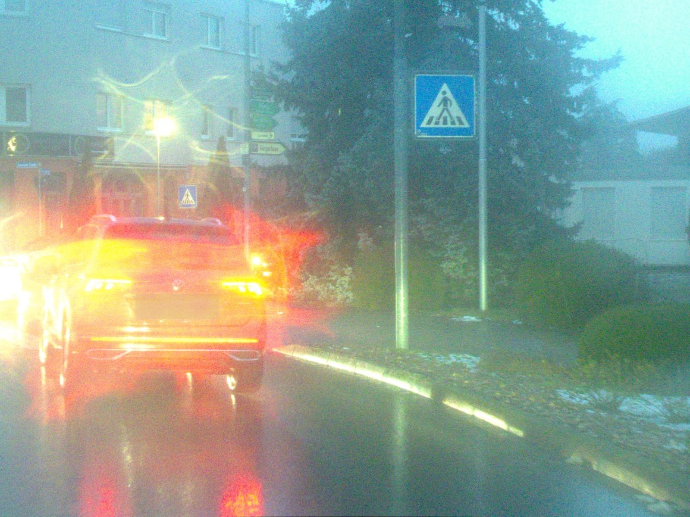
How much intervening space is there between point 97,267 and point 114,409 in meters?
1.21

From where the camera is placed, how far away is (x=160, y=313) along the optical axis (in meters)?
12.5

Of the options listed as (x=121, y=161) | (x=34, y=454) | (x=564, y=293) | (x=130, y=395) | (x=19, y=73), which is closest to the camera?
(x=34, y=454)

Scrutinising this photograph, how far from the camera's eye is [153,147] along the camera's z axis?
173 ft

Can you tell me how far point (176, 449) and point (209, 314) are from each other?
1.17 m

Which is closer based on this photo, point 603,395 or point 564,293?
point 603,395

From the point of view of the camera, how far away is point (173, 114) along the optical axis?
54338mm

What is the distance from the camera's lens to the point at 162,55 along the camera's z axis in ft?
176

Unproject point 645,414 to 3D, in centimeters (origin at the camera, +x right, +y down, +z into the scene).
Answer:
(259, 134, 1271)

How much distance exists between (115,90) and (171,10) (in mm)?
4966

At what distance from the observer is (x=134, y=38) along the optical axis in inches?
2041

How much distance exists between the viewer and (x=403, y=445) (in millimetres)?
17615

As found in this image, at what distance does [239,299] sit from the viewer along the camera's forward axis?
1267 cm

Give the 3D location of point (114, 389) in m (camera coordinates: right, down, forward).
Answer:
(-1.93, 1.09, 12.39)

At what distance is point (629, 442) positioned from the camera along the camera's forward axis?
10.3 meters

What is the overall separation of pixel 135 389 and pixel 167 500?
979 mm

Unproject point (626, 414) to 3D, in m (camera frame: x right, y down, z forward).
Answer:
(2.37, 1.31, 12.45)

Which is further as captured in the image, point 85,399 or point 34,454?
point 85,399

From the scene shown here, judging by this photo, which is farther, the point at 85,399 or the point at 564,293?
the point at 564,293

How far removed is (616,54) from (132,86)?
25.0m

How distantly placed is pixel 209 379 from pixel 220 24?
46.9 meters

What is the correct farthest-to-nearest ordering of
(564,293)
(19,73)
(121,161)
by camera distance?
(121,161) > (19,73) > (564,293)

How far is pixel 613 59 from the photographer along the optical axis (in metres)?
30.5
